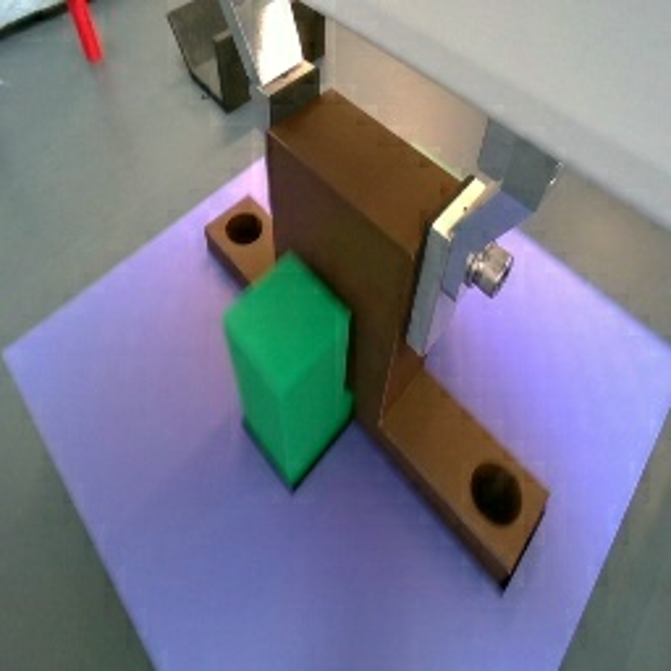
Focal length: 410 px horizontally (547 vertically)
[INFO] the surface at (284, 551) to the surface at (407, 606) straight line: 47 millimetres
[INFO] distance between the surface at (229, 638) and the surface at (501, 598): 98 millimetres
[INFO] more distant of the surface at (528, 184) / the surface at (501, 598): the surface at (501, 598)
[INFO] the surface at (407, 606) camera depth: 147 millimetres
[INFO] sensor-to-surface at (229, 638) distance: 141 millimetres
[INFO] the surface at (284, 551) depth estimate: 154 millimetres
